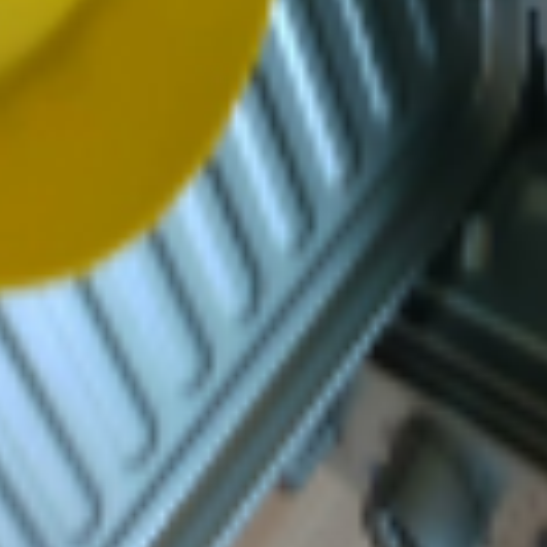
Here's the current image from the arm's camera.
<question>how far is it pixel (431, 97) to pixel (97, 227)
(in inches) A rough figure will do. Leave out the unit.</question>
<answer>5</answer>
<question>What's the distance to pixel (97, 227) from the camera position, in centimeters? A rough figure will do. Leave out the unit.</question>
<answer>24</answer>
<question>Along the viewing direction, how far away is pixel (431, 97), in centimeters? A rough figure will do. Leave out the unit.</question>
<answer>35</answer>
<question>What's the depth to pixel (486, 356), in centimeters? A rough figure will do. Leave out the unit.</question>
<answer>32</answer>
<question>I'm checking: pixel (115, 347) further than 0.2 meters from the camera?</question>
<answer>yep</answer>
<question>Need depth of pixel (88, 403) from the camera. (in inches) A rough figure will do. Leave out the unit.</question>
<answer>12</answer>
